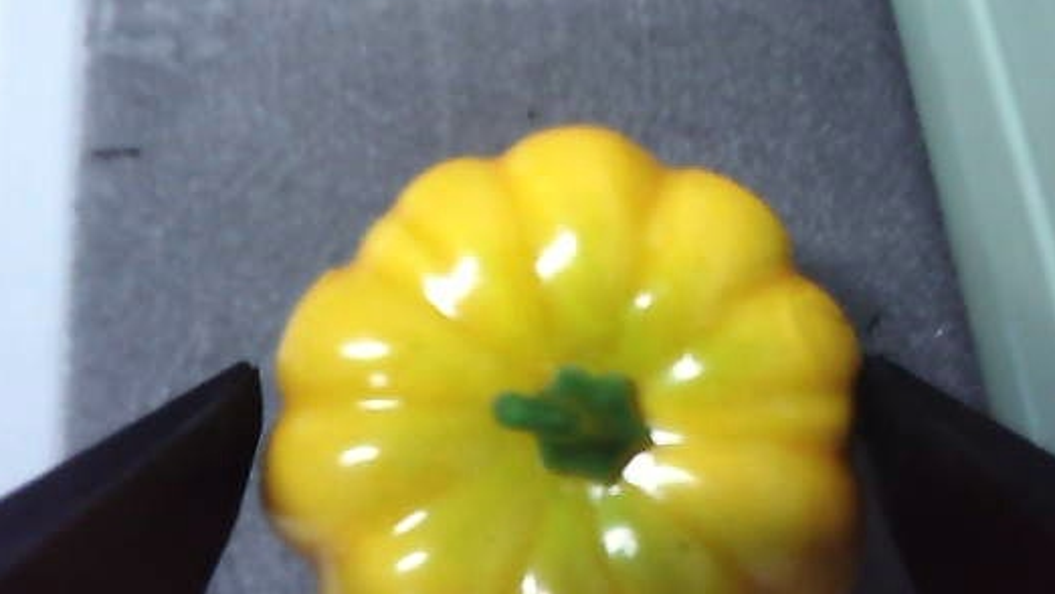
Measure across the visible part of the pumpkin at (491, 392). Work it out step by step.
Physical span ≈ 6.9 cm
Opposite edges: (282, 391), (850, 396)
Span in pixels = √((850 - 282)² + (396 - 391)²) = 568 px
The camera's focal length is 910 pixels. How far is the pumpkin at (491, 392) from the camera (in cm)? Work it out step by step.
Distance = focal length × physical span / span in pixels = 910 × 6.9 / 568 = 11.1 cm
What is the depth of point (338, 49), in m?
0.178
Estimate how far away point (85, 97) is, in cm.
17.5
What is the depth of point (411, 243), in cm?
11.4
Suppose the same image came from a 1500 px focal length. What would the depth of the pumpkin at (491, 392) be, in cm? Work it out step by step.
Distance = focal length × physical span / span in pixels = 1500 × 6.9 / 568 = 18.2 cm
